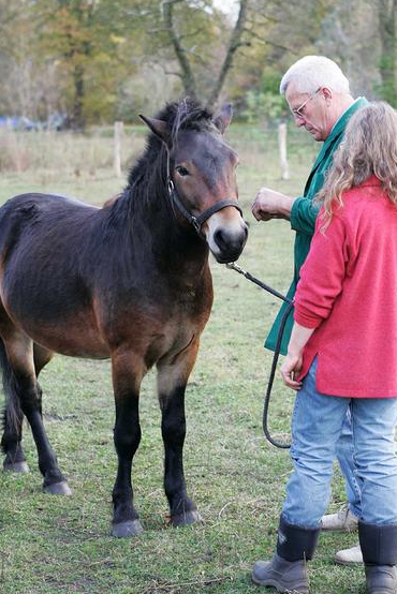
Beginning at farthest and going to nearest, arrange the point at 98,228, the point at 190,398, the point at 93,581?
the point at 190,398, the point at 98,228, the point at 93,581

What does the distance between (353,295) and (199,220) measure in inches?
32.2

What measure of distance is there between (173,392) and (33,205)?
1641 millimetres

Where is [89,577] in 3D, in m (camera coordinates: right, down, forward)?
(-0.46, 1.19, 3.33)

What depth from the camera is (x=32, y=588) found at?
322 centimetres

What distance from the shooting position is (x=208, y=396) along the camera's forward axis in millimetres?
5829

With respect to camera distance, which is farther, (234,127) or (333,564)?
(234,127)

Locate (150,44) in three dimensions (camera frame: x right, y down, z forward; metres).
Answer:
(-1.39, -7.34, 22.87)

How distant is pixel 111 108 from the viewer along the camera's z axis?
123ft

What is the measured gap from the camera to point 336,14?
24852 mm

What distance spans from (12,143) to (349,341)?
19.0 metres

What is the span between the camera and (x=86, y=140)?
71.9 feet

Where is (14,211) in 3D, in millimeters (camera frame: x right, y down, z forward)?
(-1141, -529, 4873)

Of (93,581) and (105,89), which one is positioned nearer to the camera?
(93,581)

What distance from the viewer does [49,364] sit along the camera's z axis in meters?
6.79

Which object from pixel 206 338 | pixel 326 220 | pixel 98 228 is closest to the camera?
pixel 326 220

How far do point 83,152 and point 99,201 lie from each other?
5588 millimetres

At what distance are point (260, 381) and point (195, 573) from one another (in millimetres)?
2881

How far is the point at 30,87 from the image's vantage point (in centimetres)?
3320

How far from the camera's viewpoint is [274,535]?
3.66 m

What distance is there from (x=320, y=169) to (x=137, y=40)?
80.2 feet

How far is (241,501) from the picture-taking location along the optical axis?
13.3 ft

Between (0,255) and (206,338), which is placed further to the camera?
(206,338)
